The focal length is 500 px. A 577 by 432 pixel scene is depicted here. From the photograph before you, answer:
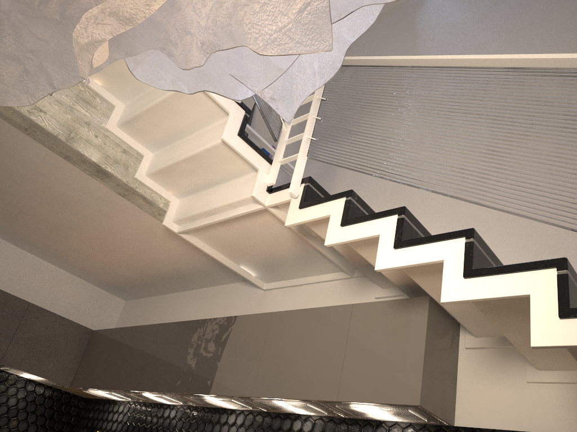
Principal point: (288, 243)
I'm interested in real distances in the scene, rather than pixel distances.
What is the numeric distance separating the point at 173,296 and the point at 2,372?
1.54 m

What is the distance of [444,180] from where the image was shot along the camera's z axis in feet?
6.31

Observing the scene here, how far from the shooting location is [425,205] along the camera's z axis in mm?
3204

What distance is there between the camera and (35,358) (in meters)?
4.12

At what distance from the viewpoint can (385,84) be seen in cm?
249

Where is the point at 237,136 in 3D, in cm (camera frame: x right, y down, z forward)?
(-27, -57, 266)

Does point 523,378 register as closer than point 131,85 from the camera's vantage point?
Yes

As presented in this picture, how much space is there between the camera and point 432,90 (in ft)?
7.34

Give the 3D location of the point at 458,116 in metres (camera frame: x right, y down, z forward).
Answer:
(0.70, -0.52, 2.05)

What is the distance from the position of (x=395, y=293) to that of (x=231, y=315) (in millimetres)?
1471

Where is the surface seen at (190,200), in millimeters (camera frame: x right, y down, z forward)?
(-637, -278, 3231)

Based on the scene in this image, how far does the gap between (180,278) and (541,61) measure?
10.6 ft

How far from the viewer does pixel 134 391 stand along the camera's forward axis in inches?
144

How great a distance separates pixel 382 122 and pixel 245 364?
1620mm

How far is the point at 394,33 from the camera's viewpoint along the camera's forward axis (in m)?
4.44

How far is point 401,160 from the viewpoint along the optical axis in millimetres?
2142

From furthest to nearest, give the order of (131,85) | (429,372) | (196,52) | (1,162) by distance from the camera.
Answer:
(1,162) → (131,85) → (429,372) → (196,52)

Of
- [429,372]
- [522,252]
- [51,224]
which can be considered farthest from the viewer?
[51,224]

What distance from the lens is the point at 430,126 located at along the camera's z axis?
2.13m

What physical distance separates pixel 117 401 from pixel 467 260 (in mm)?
3597

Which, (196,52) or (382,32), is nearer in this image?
(196,52)

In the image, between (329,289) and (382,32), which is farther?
(382,32)

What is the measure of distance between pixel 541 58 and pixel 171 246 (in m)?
2.72
